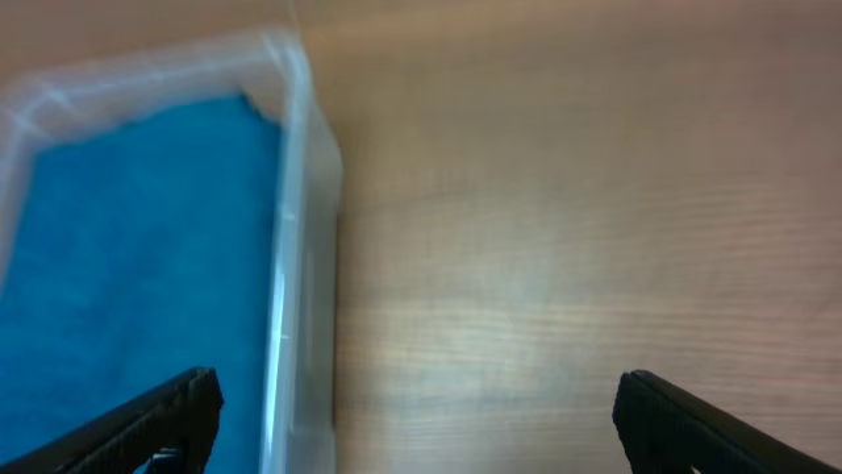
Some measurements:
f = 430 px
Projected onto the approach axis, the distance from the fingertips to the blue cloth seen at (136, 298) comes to 17.4 cm.
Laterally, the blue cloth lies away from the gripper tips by 19.5 cm to the left.
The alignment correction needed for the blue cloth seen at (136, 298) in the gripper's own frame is 19.5 cm to the left and 8.9 cm down.
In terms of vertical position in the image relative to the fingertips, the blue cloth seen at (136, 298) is further up.
